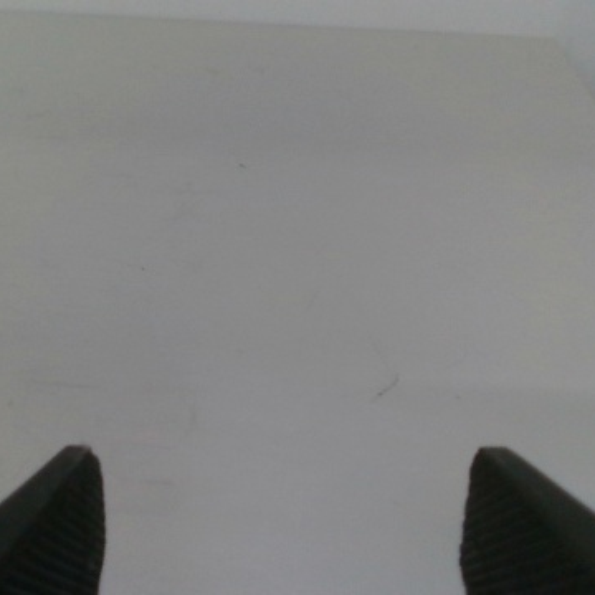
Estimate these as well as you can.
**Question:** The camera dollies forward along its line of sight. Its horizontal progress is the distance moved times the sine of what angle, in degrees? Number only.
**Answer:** 49

